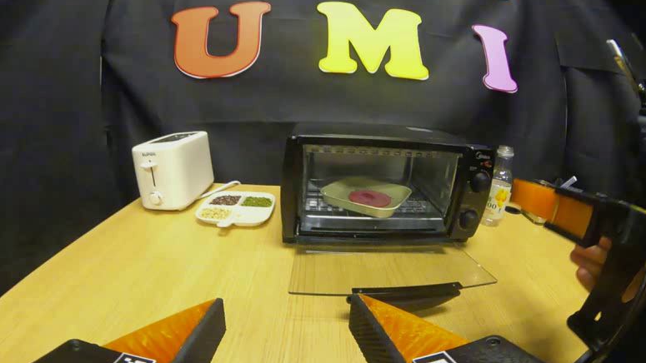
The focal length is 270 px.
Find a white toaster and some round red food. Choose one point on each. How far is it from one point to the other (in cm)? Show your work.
White toaster: at (172, 158), depth ≈ 48.3 cm
Round red food: at (372, 198), depth ≈ 45.2 cm
Difference in the image plane ≈ 38.5 cm
Depth difference = 48.3 − 45.2 = 3.1 cm
Total distance = √(difference in the image plane² + depth difference²) = √(38.5² + 3.1²) = 38.6 cm
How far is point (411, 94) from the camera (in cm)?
66.9
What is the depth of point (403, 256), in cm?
37.5
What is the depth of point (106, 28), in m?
0.525
